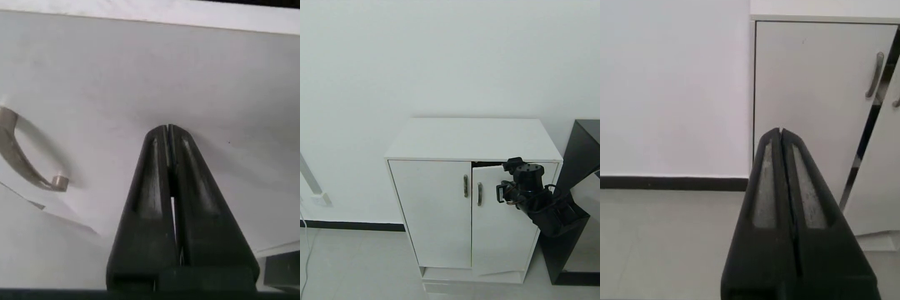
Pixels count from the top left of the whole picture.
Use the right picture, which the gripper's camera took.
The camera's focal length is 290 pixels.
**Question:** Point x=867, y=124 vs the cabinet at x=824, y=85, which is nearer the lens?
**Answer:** cabinet at x=824, y=85

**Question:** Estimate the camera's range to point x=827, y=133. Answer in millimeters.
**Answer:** 618

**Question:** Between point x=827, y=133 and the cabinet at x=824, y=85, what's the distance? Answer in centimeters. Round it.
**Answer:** 12

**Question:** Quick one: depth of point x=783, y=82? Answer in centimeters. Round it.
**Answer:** 53

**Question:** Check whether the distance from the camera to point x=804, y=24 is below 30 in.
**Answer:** Yes.

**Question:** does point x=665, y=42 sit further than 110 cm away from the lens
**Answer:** No.

